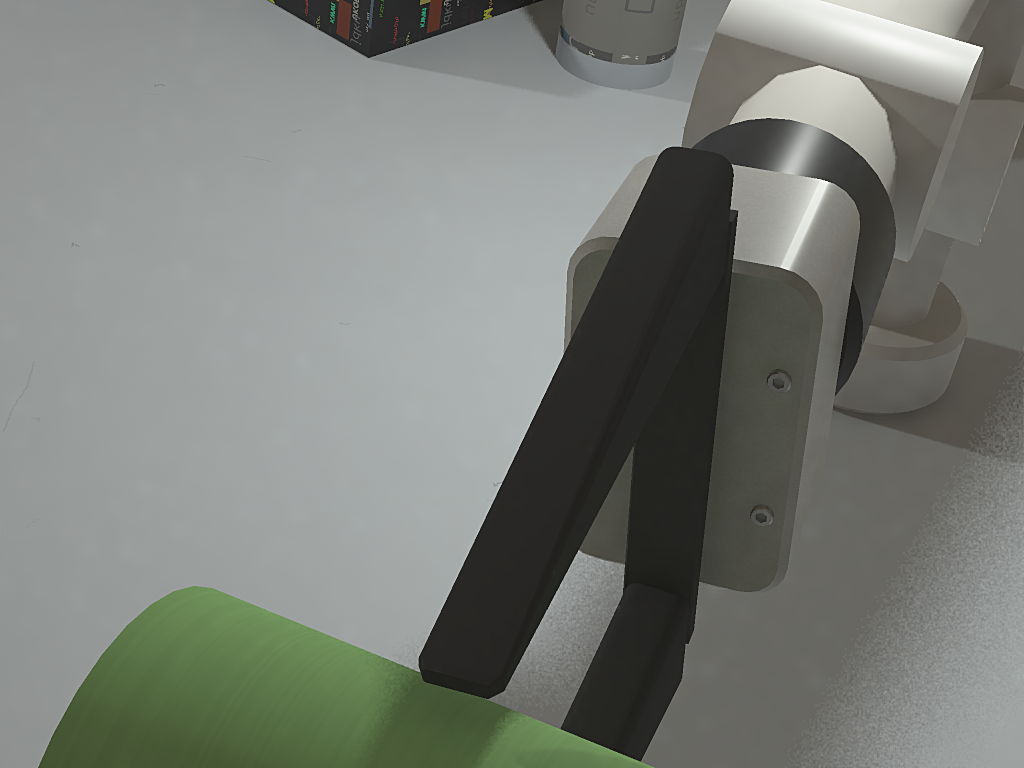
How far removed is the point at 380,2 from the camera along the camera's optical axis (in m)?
0.888

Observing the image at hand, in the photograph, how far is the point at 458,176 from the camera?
0.816 meters

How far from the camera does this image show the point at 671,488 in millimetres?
352

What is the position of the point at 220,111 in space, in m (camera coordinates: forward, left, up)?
(0.835, 0.146, 0.136)

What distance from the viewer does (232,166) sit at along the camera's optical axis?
2.606 feet

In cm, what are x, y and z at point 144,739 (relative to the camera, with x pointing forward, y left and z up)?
(22.5, 4.9, -4.8)

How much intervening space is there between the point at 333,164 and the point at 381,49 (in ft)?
0.411

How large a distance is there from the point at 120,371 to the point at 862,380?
301 millimetres

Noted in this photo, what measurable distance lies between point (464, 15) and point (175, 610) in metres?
0.742

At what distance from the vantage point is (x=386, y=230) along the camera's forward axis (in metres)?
0.767

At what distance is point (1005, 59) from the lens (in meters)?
0.642

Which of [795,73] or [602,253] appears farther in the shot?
[795,73]

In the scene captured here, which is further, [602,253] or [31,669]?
[31,669]

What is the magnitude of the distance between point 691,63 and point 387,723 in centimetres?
76.9

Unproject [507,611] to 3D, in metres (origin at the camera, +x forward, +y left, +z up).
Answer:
(0.235, 0.001, -0.032)

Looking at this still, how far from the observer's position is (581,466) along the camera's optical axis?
25.4 centimetres

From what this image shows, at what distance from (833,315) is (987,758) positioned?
268mm

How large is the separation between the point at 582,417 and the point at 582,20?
26.44 inches

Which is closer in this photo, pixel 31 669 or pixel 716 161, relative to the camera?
pixel 716 161

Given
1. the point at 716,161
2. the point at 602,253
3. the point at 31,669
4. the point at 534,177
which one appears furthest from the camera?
the point at 534,177

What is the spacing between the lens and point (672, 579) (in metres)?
0.365

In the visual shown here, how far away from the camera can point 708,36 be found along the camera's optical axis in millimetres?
986

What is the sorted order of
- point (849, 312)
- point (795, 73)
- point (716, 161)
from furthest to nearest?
point (795, 73), point (849, 312), point (716, 161)
